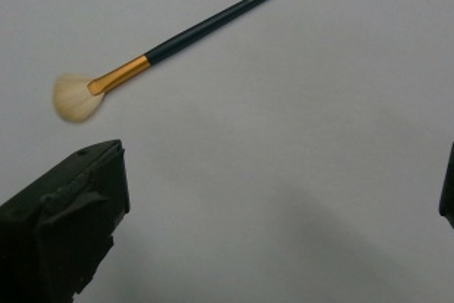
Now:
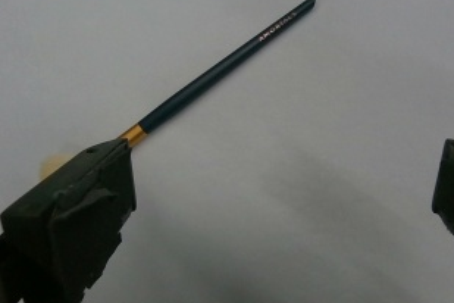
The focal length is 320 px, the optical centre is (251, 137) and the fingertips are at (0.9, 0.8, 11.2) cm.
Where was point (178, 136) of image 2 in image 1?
[175, 70]
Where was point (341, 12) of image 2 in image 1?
out of view
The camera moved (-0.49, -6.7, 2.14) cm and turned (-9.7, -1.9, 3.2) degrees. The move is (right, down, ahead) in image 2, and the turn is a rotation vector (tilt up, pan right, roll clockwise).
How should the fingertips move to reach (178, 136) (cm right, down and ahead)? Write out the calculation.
Same point in image 1: (175, 70)
Lens distortion: small
With the camera's turn undone = (175, 70) rotated by (9.7, 1.9, -3.2) degrees = (177, 16)
Disparity in y = 16 - 136 = -120 px
Pixels from centre = 16 - 137 = -121 px
Depth = (focal length · move down - pixels from centre · move ahead) / disparity = (320 · (-6.7) - (-121) · 2.14) / (-120) = (-2144 - (-258.94)) / (-120) = -1885.06 / (-120) = 15.7 cm
Right of the camera = (x - centre x) · depth / focal length = (178 - 251) · 15.7 / 320 = -3.6 cm
Down from the camera = (y - centre y) · depth / focal length = (136 - 137) · 15.7 / 320 = 0.0 cm
From the fingertips = (right, down, depth) - fingertips = (-3.6, 0.0, 15.7) - (0.9, 0.8, 11.2) = (-4.5, -0.8, 4.5) cm
Between the fingers? no
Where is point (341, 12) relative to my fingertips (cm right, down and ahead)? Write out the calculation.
Same point in image 1: out of view, so can't triangulate
Depth by eye ≈ 16.3 cm
Right of the camera = (x - centre x) · depth / focal length = (341 - 251) · 16.3 / 320 = 4.6 cm
Down from the camera = (y - centre y) · depth / focal length = (12 - 137) · 16.3 / 320 = -6.4 cm
From the fingertips = (right, down, depth) - fingertips = (4.6, -6.4, 16.3) - (0.9, 0.8, 11.2) = (3.7, -7.2, 5.1) cm
Between the fingers? no
